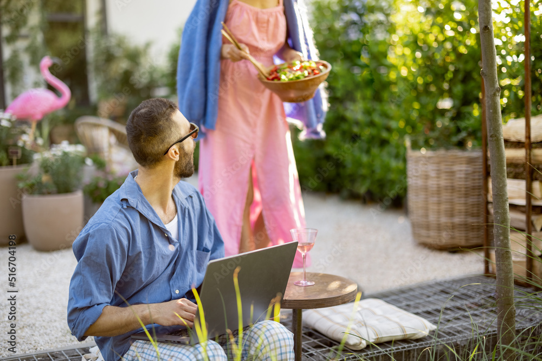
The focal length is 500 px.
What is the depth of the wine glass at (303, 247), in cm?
181.0
